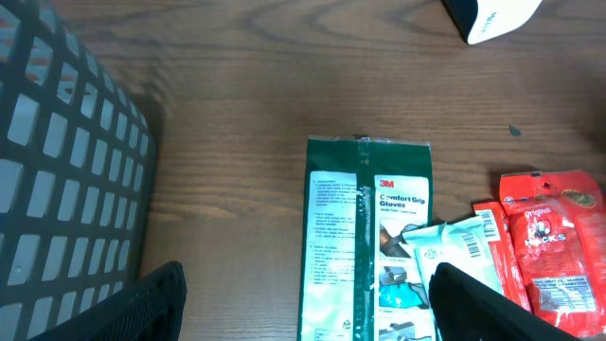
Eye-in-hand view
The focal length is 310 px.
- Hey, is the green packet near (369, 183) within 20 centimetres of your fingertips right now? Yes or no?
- No.
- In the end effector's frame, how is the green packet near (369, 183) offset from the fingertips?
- Right by 7.0 centimetres, down by 8.7 centimetres and forward by 22.3 centimetres.
